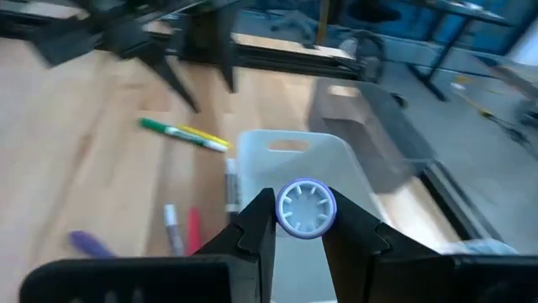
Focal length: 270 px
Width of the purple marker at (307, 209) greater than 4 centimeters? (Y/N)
N
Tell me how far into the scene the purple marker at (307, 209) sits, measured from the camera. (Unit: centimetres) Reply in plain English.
Maybe 8.7 centimeters.
